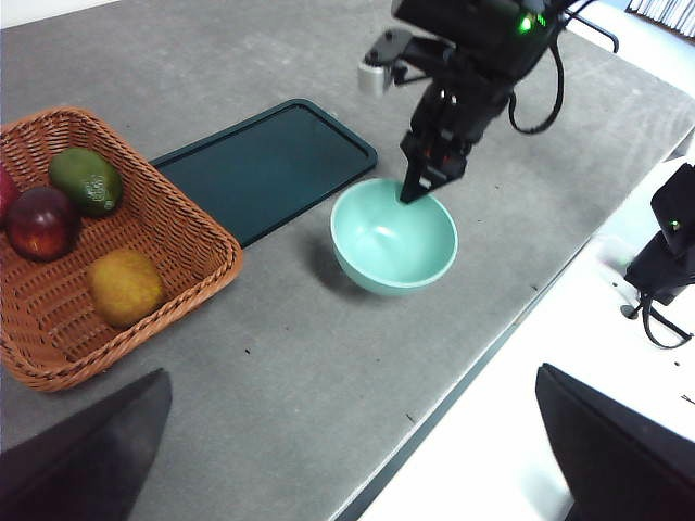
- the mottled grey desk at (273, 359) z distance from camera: 17.7 inches
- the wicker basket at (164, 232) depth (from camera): 19.3 inches
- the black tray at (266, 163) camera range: 24.0 inches
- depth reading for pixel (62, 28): 28.6 inches
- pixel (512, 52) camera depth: 14.9 inches
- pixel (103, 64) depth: 27.1 inches
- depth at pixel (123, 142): 19.9 inches
